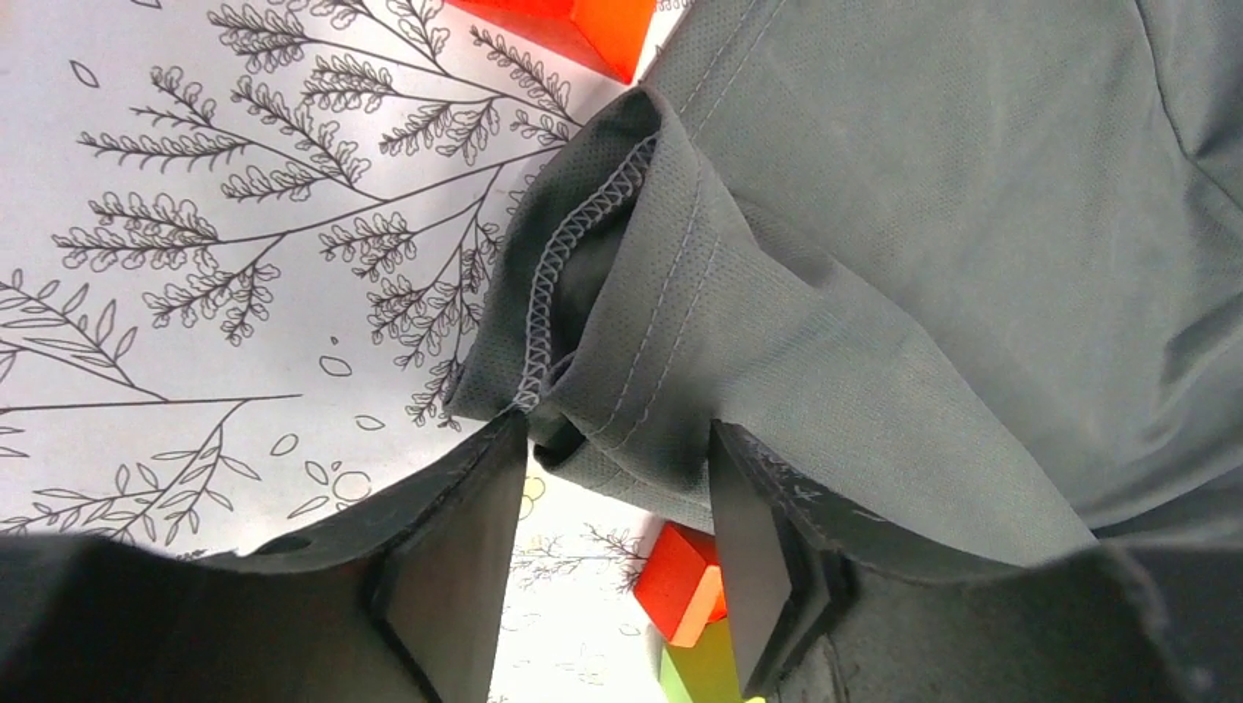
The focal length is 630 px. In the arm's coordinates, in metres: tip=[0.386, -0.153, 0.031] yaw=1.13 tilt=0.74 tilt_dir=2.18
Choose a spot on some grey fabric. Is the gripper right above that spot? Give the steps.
Grey fabric: at (916, 281)
Where the gripper would land: (615, 437)
Error right in the image ≈ 0.111 m
Error up in the image ≈ 0.030 m
Image right, in the arm's axes = (cos(yaw), sin(yaw)) = (cos(1.13), sin(1.13)) = (0.427, 0.904)
Image up, in the arm's axes = (-sin(yaw), cos(yaw)) = (-0.904, 0.427)
Move = error right × image right + error up × image up = 0.111 × (0.427, 0.904) + 0.030 × (-0.904, 0.427) = (0.020, 0.113) m
New position = tip + move = (0.386, -0.153) + (0.020, 0.113) = (0.406, -0.040) m
Length of the move = √(0.020² + 0.113²) = 0.115 m
Lined up (within 0.02 m)? 0.115 ≥ 0.02, so no
